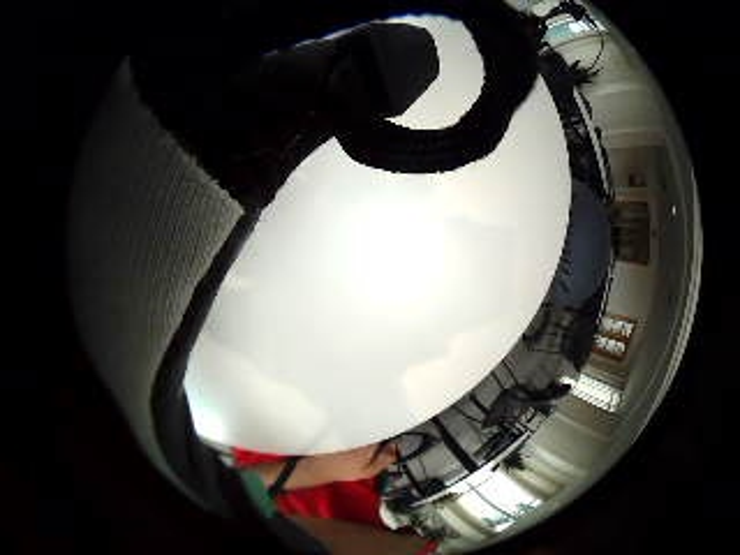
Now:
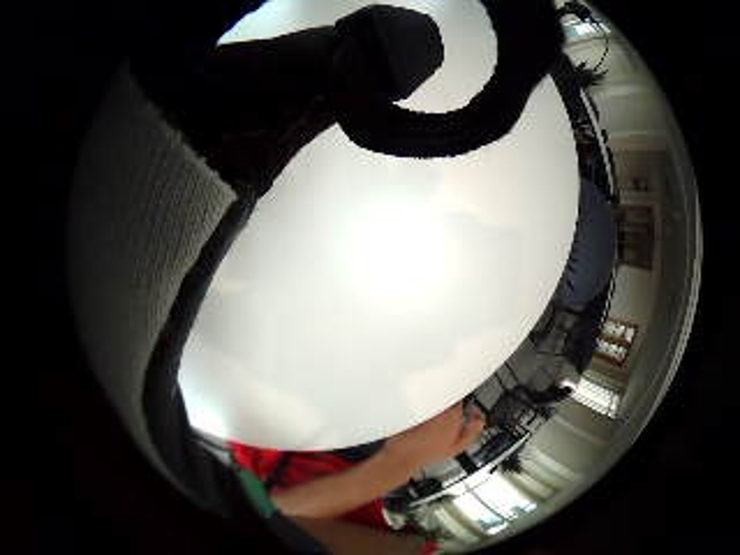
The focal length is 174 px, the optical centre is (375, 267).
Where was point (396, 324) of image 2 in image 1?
[376, 344]
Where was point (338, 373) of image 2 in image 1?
[325, 387]
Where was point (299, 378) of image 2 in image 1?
[290, 391]
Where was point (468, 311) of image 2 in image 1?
[448, 328]
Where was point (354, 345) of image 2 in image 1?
[338, 363]
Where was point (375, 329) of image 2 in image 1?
[357, 349]
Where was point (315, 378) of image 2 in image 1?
[305, 391]
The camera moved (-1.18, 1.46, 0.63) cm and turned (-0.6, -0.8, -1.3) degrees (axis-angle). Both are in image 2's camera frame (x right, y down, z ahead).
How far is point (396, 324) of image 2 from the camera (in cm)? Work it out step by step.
Match in image 1: (376, 344)
Lens distortion: small
With the camera's turn undone = (376, 344) rotated by (0.6, 0.8, 1.3) degrees = (377, 342)
Disparity in x = 377 - 396 = -19 px
Pixels from centre = 377 - 375 = 2 px
Depth = (focal length * move right - pixels from centre * move ahead) / disparity = (174 * (-1.18) - 2 * 0.63) / (-19) = (-205.32 - 1.26) / (-19) = -206.58 / (-19) = 10.9 cm
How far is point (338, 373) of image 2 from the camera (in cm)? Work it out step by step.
Match in image 1: (325, 387)
Lens distortion: too large to triangulate
Depth ~ 9.8 cm
